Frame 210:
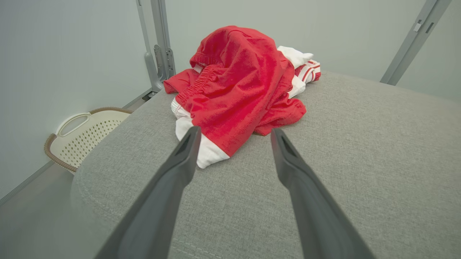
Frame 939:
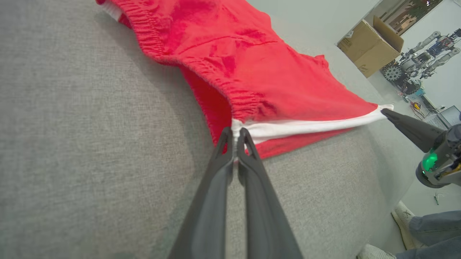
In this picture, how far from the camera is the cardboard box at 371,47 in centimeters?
94.1 cm

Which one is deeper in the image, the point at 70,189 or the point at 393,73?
the point at 393,73

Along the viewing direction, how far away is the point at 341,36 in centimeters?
98.9 cm

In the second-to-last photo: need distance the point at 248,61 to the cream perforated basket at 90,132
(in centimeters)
56.7 cm

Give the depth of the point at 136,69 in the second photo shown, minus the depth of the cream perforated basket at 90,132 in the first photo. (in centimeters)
-39.2 cm

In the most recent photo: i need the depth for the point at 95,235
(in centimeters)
8.4 cm

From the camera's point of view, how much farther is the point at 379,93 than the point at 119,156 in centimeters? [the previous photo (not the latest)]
12.8 cm

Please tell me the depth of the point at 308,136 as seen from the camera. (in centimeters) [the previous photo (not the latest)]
23.3 cm

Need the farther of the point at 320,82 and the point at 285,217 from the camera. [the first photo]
the point at 320,82

